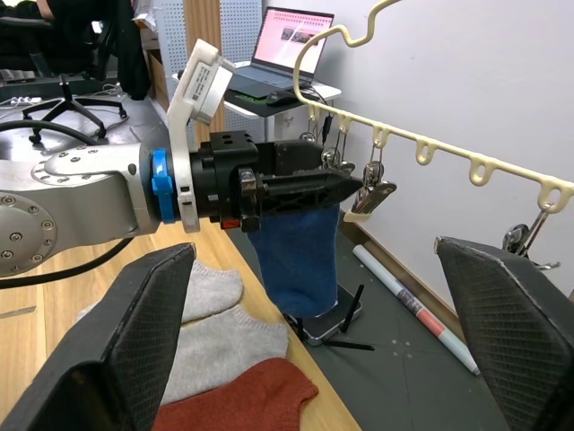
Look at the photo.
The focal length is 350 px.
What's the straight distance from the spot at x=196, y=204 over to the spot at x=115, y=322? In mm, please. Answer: 162 mm
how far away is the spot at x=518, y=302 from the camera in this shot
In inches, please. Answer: 2.7 in
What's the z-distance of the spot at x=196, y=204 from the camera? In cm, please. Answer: 22.0 cm
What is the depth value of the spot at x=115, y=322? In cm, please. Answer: 6.3 cm
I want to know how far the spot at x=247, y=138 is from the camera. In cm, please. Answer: 23.2 cm
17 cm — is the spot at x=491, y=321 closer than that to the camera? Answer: yes
